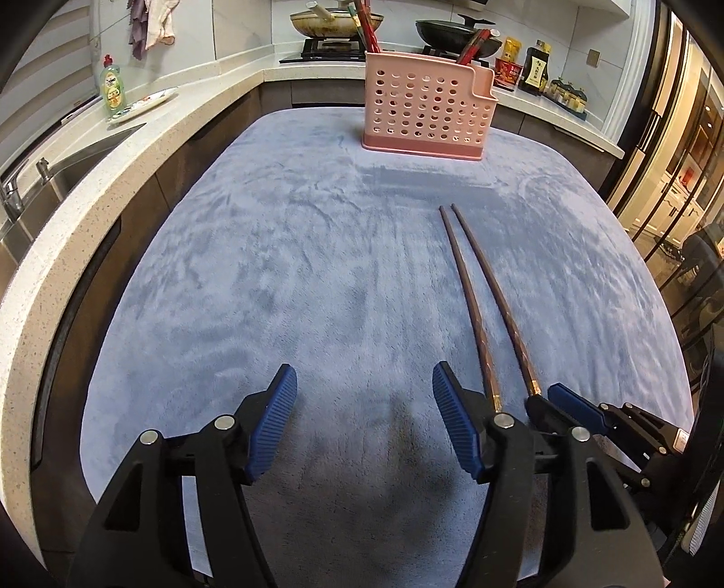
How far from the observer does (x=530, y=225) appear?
0.276 meters

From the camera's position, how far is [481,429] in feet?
0.248

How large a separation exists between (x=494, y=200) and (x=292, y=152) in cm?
27.6

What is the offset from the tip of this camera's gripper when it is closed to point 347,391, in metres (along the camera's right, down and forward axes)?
(-0.009, 0.027, 0.038)

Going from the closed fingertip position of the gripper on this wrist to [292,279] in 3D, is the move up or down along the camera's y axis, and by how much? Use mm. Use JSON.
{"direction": "up", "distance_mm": 46}

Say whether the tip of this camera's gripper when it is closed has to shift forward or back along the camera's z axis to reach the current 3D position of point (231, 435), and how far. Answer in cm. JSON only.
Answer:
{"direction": "back", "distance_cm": 6.0}

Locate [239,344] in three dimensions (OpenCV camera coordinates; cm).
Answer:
(-8.8, 3.6, 18.1)

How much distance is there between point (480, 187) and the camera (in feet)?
1.033

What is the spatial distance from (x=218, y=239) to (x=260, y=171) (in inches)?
5.00

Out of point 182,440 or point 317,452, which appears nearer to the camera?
point 182,440

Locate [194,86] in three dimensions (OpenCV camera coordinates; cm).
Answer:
(-44.3, -54.7, 47.7)

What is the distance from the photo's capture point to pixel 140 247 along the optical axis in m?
0.287

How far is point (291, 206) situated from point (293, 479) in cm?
24.3

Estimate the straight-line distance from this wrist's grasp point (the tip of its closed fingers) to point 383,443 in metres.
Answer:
0.060

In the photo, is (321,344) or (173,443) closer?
(173,443)

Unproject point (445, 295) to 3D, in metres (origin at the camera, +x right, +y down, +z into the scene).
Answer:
(0.065, 0.001, 0.214)

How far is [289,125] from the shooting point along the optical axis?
410 mm

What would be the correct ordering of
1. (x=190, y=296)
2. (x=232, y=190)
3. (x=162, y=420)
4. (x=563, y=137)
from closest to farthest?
(x=162, y=420) → (x=190, y=296) → (x=232, y=190) → (x=563, y=137)

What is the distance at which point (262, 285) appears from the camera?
0.212 m

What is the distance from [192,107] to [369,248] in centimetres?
42.3

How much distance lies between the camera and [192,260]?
0.734 ft

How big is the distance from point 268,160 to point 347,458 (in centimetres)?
35.4

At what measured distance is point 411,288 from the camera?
21.7 cm

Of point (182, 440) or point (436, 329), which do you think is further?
point (436, 329)

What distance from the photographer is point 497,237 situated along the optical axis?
0.850 feet

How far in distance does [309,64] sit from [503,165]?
0.614m

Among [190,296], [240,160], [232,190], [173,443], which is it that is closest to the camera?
[173,443]
